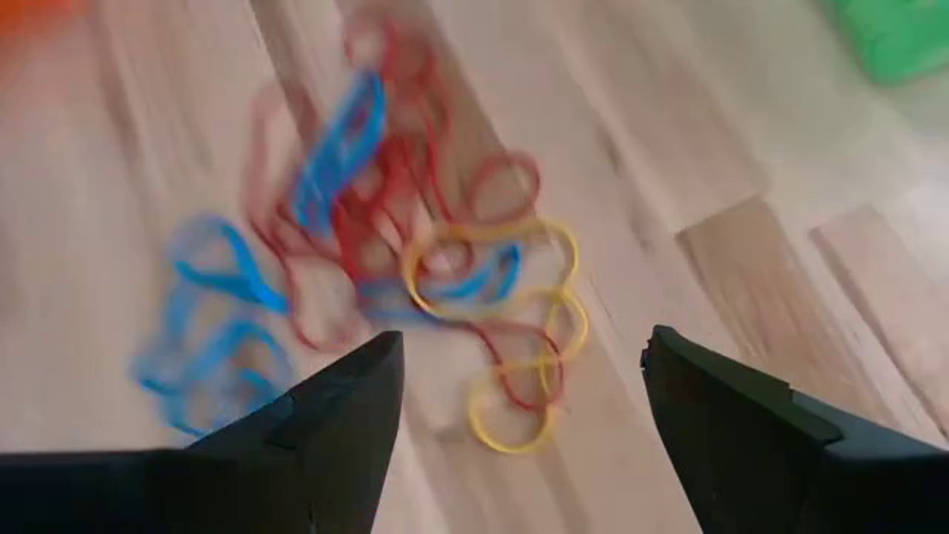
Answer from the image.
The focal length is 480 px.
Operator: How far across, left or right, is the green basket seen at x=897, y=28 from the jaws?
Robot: Right by 5.5 in.
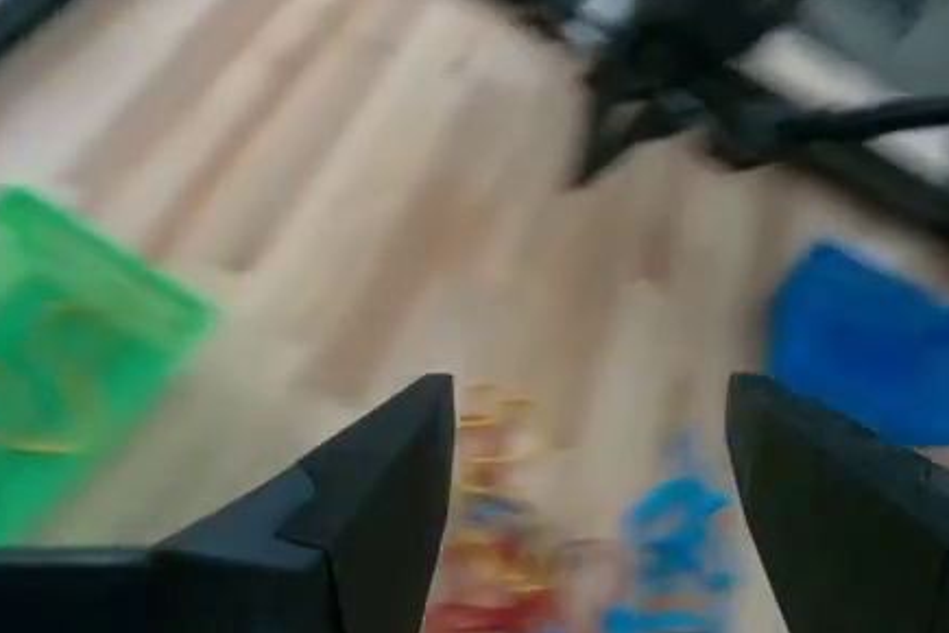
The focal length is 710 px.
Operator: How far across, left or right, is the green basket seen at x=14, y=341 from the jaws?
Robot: Left by 10.3 in.
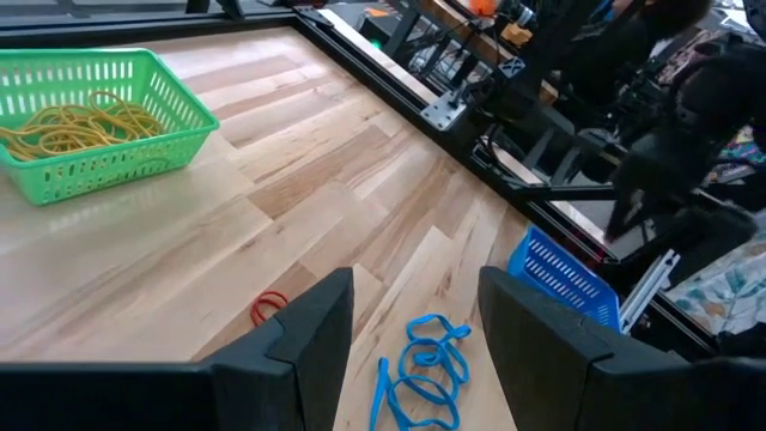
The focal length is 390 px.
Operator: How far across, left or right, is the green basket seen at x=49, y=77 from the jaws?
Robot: Left by 11.2 in.
